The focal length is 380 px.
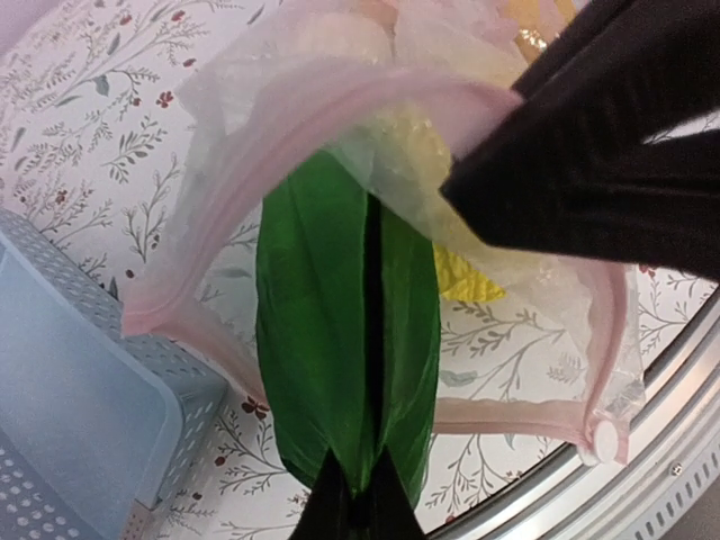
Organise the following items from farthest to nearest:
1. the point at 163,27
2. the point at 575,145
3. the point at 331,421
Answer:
the point at 163,27 > the point at 331,421 > the point at 575,145

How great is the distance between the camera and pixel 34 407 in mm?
235

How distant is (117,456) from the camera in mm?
225

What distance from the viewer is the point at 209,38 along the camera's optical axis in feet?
0.920

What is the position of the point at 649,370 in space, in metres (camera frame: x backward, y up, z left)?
(-0.209, -0.074, -0.206)

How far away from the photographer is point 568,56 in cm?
3.7

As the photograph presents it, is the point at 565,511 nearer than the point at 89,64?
Yes

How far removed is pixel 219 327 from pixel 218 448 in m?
0.082

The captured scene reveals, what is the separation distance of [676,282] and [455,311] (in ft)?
0.588

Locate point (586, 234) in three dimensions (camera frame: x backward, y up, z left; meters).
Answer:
(-0.049, 0.004, -0.033)

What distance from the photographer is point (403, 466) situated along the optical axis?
9.1 centimetres

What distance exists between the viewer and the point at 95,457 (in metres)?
0.226

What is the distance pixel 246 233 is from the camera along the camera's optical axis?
246 millimetres

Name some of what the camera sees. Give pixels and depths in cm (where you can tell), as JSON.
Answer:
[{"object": "dark-green bok choy", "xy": [326, 338], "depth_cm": 7.9}, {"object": "pinkish zipper strip", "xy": [338, 97]}]

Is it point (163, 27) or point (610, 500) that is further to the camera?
point (163, 27)

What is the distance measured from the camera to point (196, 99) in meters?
0.267

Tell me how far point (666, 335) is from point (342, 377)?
265 millimetres

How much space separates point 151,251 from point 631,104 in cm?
28.3
